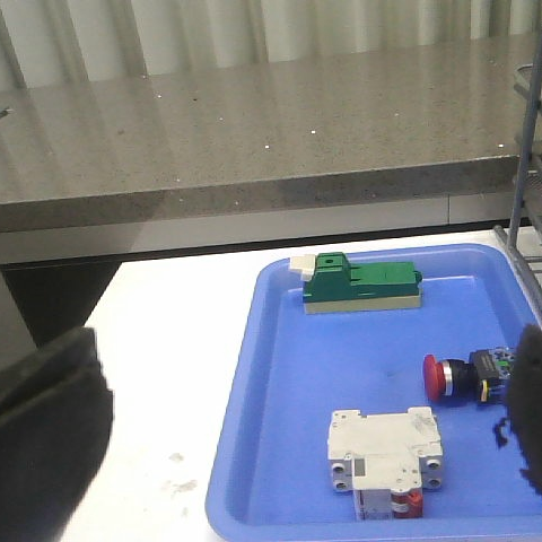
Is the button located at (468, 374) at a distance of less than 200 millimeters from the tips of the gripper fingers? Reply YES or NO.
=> NO.
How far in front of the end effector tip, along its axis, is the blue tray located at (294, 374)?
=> 324 millimeters.
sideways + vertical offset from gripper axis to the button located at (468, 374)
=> 121 millimeters to the right; 170 millimeters down.
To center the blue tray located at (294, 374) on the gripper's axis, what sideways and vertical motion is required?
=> 14 millimeters to the left; 205 millimeters down.
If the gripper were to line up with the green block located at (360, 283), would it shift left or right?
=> Right.
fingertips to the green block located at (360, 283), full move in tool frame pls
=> 50 millimeters to the right; 151 millimeters down; 399 millimeters forward.
